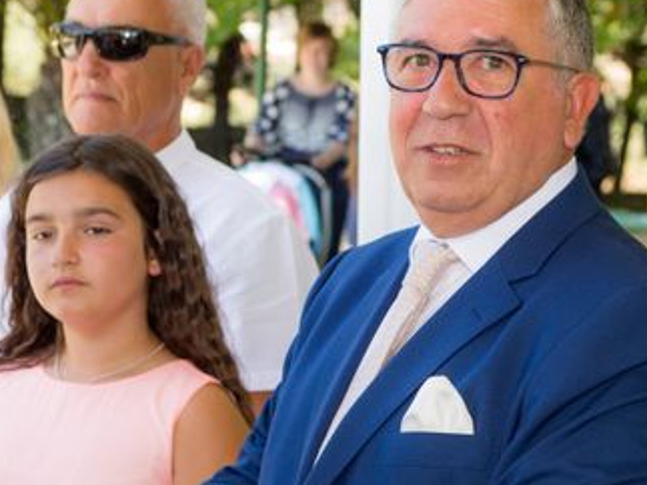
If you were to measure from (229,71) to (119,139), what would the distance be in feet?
46.9

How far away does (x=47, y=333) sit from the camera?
3.19 meters

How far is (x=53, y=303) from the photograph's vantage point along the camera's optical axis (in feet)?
9.85

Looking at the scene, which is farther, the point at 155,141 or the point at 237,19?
the point at 237,19

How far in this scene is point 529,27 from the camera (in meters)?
2.24

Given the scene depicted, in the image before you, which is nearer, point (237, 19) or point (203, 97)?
point (237, 19)

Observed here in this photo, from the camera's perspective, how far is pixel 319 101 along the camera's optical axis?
1070 cm

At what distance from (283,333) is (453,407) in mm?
1306

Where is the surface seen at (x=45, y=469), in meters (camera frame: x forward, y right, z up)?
(2.89, -0.48, -0.39)

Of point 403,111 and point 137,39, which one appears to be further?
point 137,39

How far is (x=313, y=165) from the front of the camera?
34.2 ft

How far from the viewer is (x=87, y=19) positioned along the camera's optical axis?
365 cm

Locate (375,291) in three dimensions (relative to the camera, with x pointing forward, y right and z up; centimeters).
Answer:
(241, 7, -7)

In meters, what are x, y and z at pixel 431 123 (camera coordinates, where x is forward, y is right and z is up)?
(2.29, 0.15, 0.16)

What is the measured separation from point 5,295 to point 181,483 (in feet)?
2.09

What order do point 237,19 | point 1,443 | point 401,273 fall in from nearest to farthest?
point 401,273, point 1,443, point 237,19

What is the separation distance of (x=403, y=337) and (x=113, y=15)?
1586 mm

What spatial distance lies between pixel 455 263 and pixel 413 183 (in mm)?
122

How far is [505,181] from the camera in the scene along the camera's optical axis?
2.24 m

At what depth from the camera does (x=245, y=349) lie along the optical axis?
3333 mm

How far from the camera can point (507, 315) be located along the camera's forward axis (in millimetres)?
2122

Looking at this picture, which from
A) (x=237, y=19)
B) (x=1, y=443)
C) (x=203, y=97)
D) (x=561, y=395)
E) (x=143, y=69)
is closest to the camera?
(x=561, y=395)

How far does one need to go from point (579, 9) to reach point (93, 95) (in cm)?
155
